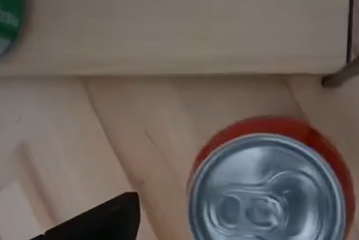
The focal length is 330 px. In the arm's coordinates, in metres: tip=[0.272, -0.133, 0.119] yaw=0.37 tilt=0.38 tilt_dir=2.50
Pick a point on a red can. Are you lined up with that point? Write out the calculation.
Red can: pixel (268, 206)
Where the gripper would land: (260, 210)
Error right in the image ≈ 0.003 m
Error up in the image ≈ 0.003 m
Image right, in the arm's axes = (cos(yaw), sin(yaw)) = (cos(0.37), sin(0.37)) = (0.932, 0.362)
Image up, in the arm's axes = (-sin(yaw), cos(yaw)) = (-0.362, 0.932)
Move = error right · image right + error up · image up = 0.003 · (0.932, 0.362) + 0.003 · (-0.362, 0.932) = (0.002, 0.004) m
New position = tip + move = (0.272, -0.133) + (0.002, 0.004) = (0.274, -0.129) m
Distance to move = √(0.002² + 0.004²) = 0.004 m
Lined up (within 0.02 m)? 0.004 < 0.02, so yes
